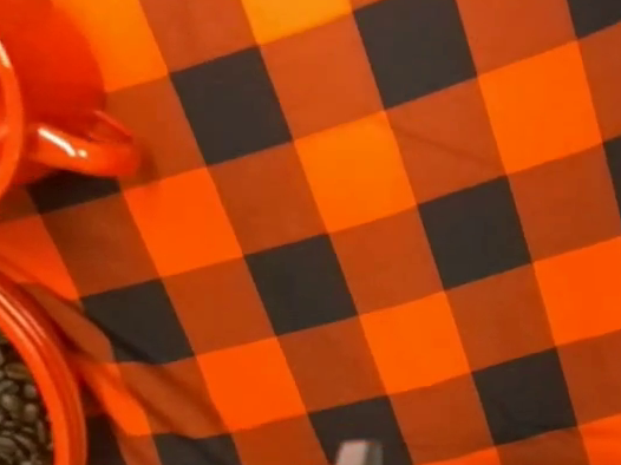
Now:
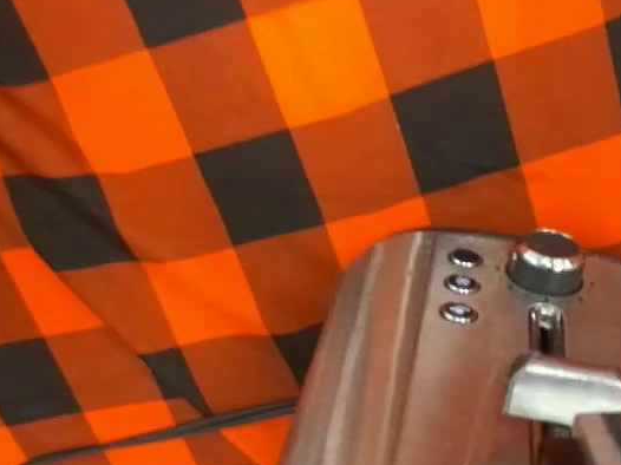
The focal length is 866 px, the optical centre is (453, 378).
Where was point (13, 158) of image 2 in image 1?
[164, 422]
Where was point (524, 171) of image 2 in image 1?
[581, 429]
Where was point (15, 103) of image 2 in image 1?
[169, 379]
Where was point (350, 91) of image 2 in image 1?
[439, 368]
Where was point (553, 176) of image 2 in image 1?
[604, 433]
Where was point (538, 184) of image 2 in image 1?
[593, 439]
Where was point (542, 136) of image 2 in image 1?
[596, 403]
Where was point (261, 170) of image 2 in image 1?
[363, 426]
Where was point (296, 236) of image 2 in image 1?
out of view
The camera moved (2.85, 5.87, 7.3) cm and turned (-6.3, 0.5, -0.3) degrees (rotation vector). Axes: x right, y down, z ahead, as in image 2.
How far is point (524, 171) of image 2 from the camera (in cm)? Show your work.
In image 1: (581, 429)
Lens distortion: small
Without the rotation = (581, 429) rotated by (6.3, -0.5, 0.3) degrees = (573, 334)
Disparity in y = 334 - 171 = 163 px
Pixels from centre = 334 - 378 = -44 px
Depth = (focal length * move down - pixels from centre * move ahead) / disparity = (866 * 5.87 - (-44) * 7.3) / 163 = (5083.42 - (-321.2)) / 163 = 5404.62 / 163 = 33.2 cm
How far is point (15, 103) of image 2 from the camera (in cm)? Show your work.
In image 1: (169, 379)
Lens distortion: small
Without the rotation = (169, 379) rotated by (6.3, -0.5, 0.3) degrees = (159, 282)
Disparity in y = 282 - 103 = 179 px
Pixels from centre = 282 - 378 = -96 px
Depth = (focal length * move down - pixels from centre * move ahead) / disparity = (866 * 5.87 - (-96) * 7.3) / 179 = (5083.42 - (-700.8)) / 179 = 5784.22 / 179 = 32.3 cm
